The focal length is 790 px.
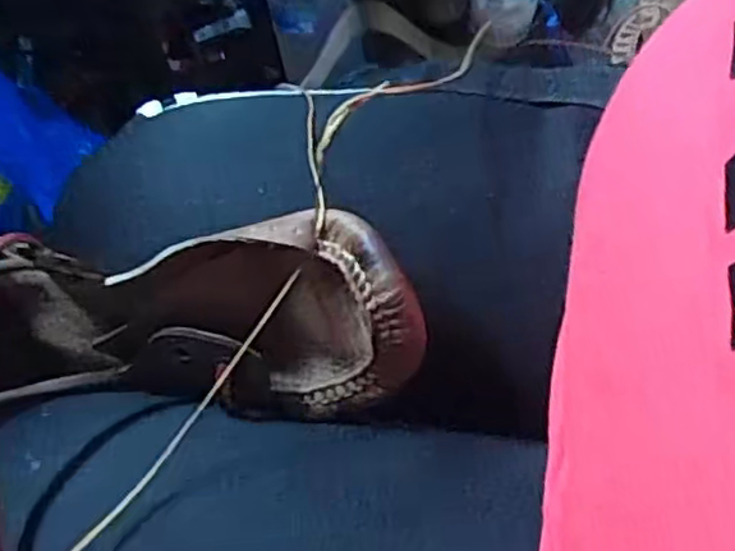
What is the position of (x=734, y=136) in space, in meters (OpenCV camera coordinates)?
(0.084, -0.032, 0.173)

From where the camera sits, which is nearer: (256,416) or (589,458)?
(589,458)

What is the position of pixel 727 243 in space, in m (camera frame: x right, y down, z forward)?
(0.078, -0.007, 0.166)

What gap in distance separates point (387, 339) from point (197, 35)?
58.3 cm

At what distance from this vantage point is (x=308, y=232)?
27.4cm

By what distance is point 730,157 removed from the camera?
0.172m

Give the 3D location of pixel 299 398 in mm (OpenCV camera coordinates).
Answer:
(-26, 47, 312)

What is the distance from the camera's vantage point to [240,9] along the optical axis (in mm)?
778

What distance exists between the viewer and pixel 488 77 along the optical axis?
1.084 ft

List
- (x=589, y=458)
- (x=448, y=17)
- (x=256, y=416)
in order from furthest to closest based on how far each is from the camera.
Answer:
(x=448, y=17), (x=256, y=416), (x=589, y=458)

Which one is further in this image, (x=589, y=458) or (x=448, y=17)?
(x=448, y=17)

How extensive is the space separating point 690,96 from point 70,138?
537 millimetres

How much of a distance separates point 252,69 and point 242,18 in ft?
0.175

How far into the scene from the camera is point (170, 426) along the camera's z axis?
0.984 feet

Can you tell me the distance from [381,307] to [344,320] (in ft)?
0.100

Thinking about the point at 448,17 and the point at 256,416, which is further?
the point at 448,17

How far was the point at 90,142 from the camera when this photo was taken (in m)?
0.640

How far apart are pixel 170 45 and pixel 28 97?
0.547 ft

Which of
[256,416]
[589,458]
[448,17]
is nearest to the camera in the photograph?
[589,458]

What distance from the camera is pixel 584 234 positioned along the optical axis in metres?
0.241

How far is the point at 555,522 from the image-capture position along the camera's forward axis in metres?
0.249

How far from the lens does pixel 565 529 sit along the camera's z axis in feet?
0.799

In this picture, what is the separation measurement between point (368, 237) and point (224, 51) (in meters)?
0.577
